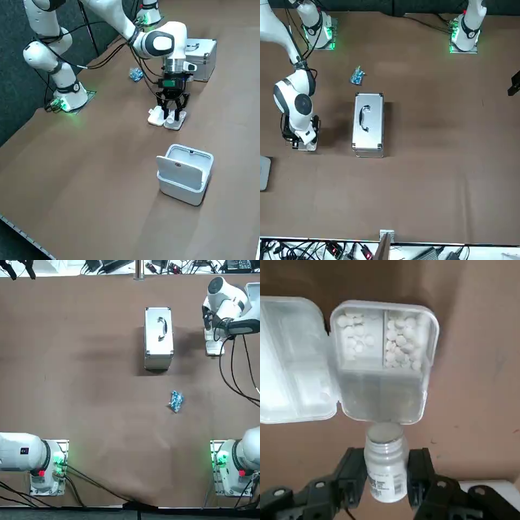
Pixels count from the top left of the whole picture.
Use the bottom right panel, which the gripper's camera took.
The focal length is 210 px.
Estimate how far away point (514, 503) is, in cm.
30.4
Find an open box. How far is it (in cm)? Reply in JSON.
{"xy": [380, 397], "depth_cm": 18.4}
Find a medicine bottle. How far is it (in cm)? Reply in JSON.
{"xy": [384, 463], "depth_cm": 12.1}
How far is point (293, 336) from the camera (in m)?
0.15
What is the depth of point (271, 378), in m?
0.17
